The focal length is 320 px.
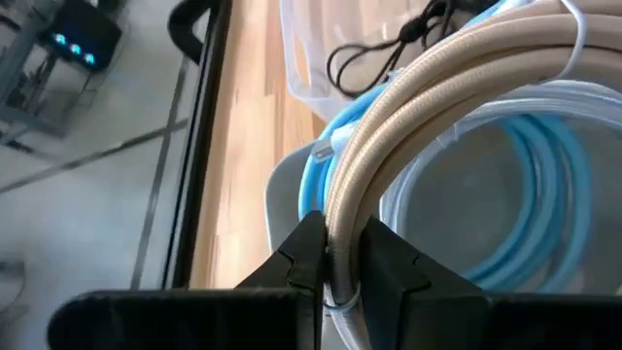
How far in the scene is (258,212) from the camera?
0.284 metres

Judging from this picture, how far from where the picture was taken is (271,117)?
32.3 centimetres

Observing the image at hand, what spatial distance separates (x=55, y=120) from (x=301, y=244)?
3.684m

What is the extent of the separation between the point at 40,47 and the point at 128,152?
1675mm

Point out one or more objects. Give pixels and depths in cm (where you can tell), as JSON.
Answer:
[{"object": "beige coil", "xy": [342, 219], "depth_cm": 8.9}, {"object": "coiled beige cable", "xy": [438, 107]}]

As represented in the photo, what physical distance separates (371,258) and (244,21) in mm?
424

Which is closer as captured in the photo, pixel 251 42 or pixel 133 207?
pixel 251 42

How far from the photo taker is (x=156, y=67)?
245.5cm

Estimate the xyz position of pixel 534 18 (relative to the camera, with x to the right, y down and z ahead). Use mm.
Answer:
(55, -39, 77)

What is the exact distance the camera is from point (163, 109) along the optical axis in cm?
215.2

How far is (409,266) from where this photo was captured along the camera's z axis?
68 mm

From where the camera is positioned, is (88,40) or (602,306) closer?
(602,306)

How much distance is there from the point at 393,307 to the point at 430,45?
9.17 inches

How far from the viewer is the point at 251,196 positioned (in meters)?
0.295

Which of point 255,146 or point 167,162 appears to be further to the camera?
point 167,162

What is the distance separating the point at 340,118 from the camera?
154 millimetres

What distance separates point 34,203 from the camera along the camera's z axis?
101.07 inches

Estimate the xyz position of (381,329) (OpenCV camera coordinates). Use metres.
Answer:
(0.017, 0.037, 0.077)
